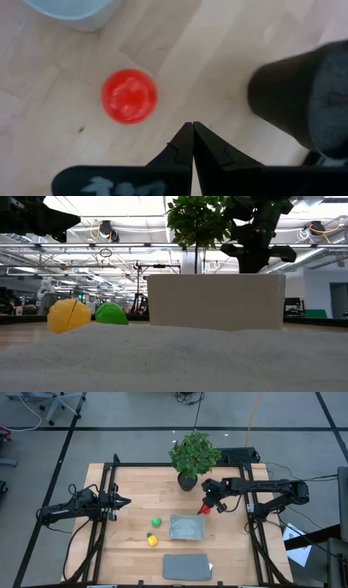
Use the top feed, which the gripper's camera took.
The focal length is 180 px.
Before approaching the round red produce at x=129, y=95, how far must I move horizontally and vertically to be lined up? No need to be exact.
Left: 5 cm and up: 0 cm.
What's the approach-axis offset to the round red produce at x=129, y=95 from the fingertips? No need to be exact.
5 cm.
